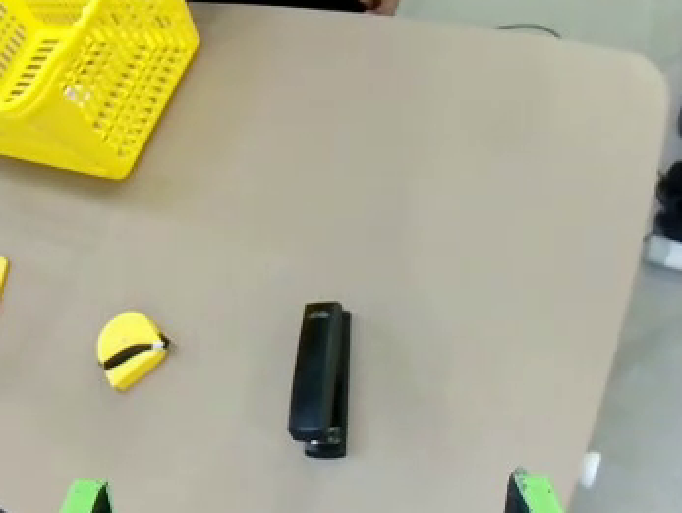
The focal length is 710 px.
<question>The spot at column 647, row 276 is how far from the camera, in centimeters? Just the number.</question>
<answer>144.9</answer>
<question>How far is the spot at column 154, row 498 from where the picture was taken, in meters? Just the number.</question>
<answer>0.564</answer>
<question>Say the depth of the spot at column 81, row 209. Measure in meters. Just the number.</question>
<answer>0.718</answer>
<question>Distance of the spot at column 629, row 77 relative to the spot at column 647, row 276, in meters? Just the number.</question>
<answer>0.958</answer>
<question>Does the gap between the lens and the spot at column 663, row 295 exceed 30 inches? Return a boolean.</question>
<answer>true</answer>
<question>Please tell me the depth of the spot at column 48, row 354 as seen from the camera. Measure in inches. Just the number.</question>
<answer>25.7</answer>
